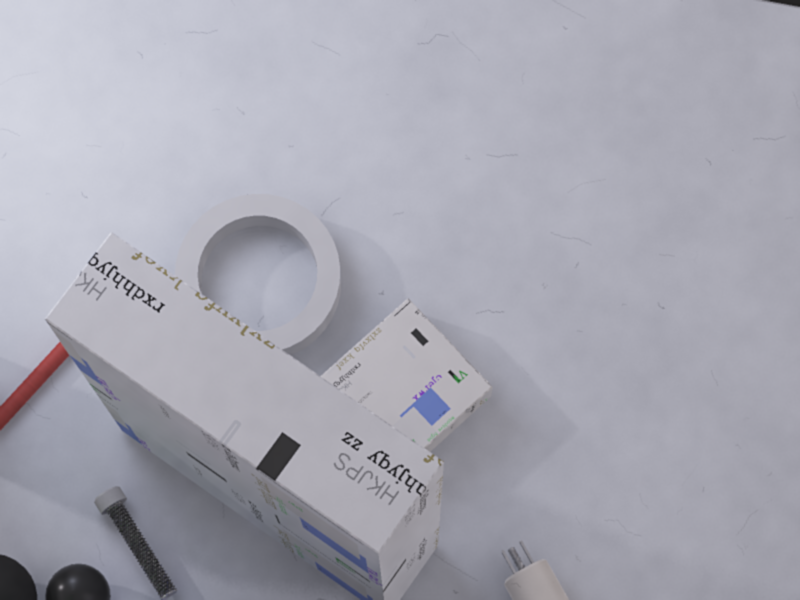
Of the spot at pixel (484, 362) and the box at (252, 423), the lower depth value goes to the box at (252, 423).
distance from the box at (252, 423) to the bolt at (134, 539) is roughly 1 foot
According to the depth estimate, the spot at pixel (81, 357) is 4 feet from the camera.
